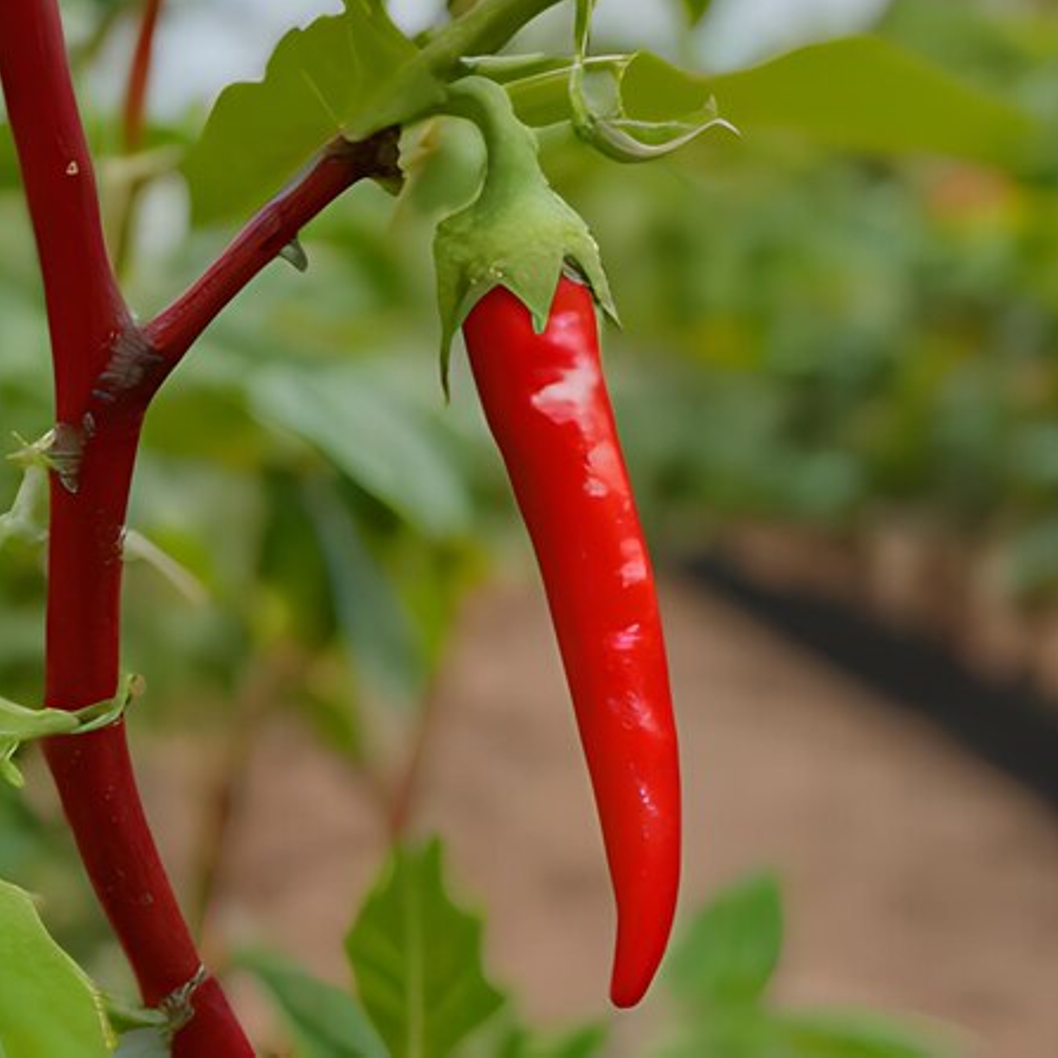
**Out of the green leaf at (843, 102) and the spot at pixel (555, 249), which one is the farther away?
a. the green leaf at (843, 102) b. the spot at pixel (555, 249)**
a.

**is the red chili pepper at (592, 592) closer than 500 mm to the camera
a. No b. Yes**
b.

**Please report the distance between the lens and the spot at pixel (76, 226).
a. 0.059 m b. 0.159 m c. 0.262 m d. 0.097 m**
c.

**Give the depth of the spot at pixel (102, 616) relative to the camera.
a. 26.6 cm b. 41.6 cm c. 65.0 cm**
a.

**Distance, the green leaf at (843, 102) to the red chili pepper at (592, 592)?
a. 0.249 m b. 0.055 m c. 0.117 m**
c.

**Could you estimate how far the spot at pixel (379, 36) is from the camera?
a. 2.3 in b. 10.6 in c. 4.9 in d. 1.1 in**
b.

